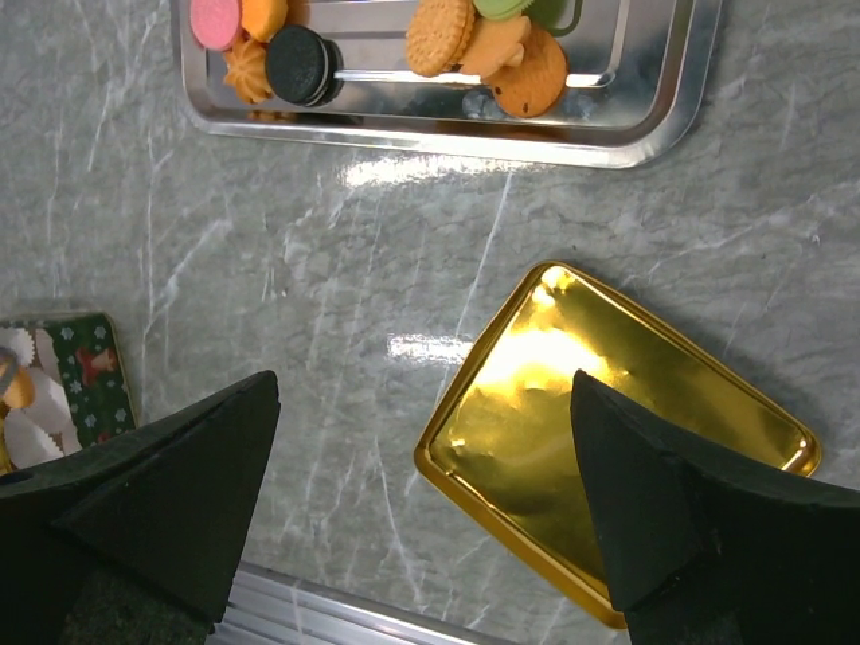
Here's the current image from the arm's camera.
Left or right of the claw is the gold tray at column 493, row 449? right
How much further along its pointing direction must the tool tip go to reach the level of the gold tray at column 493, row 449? about 75 millimeters
